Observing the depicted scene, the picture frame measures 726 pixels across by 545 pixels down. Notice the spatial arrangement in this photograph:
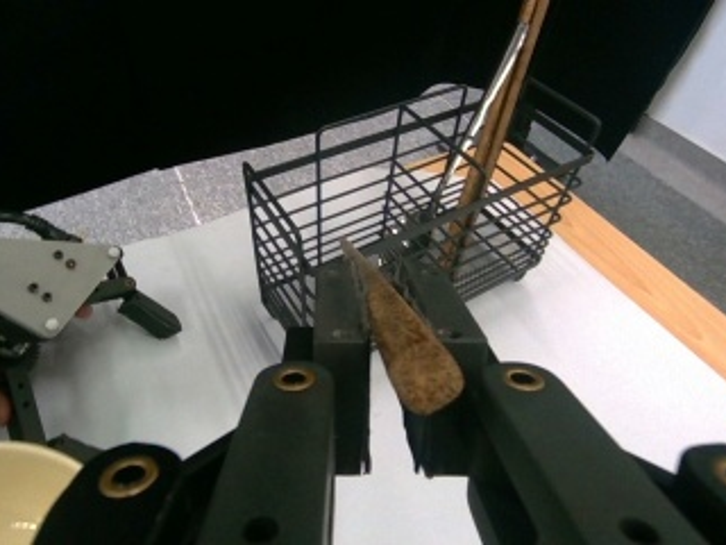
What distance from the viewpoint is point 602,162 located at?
164.9 cm

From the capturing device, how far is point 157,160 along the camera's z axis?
116.7cm

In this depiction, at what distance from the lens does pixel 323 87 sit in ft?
4.166

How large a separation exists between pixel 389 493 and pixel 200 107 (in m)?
1.062

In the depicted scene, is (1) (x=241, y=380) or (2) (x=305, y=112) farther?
(2) (x=305, y=112)

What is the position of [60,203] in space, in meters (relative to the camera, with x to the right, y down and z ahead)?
(-0.858, -0.196, 1.338)

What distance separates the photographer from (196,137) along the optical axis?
1180mm

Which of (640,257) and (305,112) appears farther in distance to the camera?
(305,112)

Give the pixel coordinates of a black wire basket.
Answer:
(386, 198)

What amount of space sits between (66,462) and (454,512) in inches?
8.16

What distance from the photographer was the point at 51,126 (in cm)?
98.2

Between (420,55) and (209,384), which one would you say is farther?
(420,55)

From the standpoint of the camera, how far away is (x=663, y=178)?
1619mm

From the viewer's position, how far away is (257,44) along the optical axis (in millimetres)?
1098

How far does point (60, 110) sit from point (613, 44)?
1.259 meters

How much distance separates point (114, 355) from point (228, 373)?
0.270 ft

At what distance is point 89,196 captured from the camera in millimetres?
1365

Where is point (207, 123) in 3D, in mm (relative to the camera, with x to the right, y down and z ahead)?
(-377, -360, 1169)
